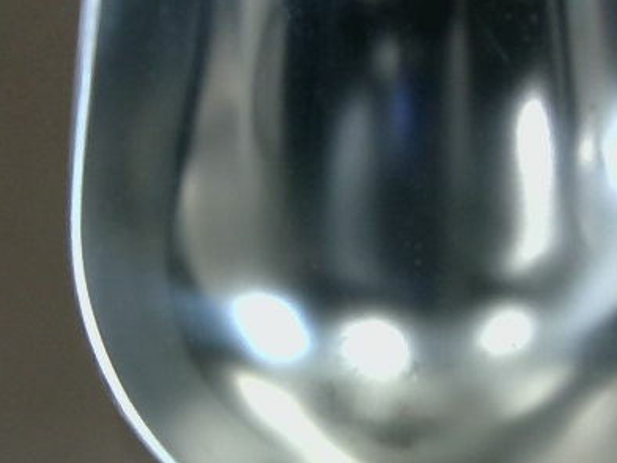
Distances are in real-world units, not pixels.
Operator: how far is it the spot at [57, 207] to the spot at [528, 225]
Robot: roughly 0.094 metres
Operator: Need depth of the spot at [343, 191] from the camera.
Robot: I'd estimate 0.134 metres.
Operator: Please report the distance between the lens and the spot at [557, 147].
Robot: That's 0.134 metres.
